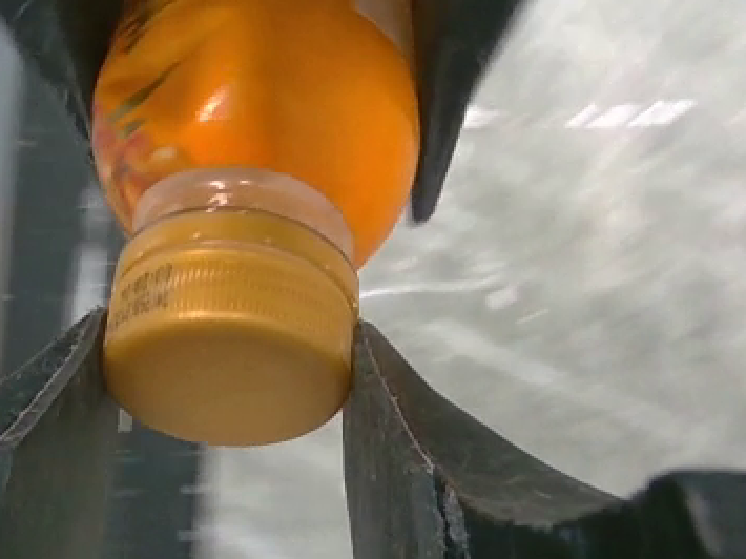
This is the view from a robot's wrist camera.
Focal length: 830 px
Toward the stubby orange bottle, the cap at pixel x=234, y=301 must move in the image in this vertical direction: up.
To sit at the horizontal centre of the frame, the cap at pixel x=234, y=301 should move right.
